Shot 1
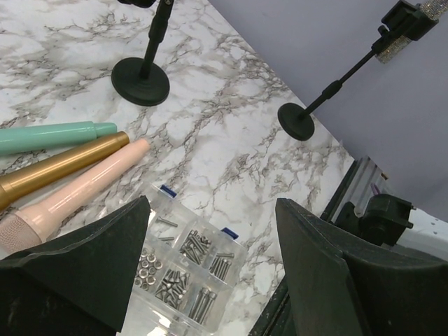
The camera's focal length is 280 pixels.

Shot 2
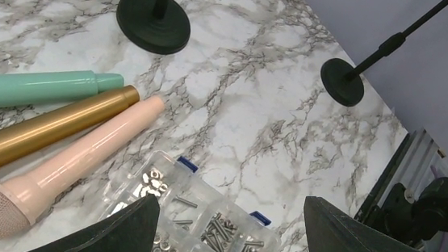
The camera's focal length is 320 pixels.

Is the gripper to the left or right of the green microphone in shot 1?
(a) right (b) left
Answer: a
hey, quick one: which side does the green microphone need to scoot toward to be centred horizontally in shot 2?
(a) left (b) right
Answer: b
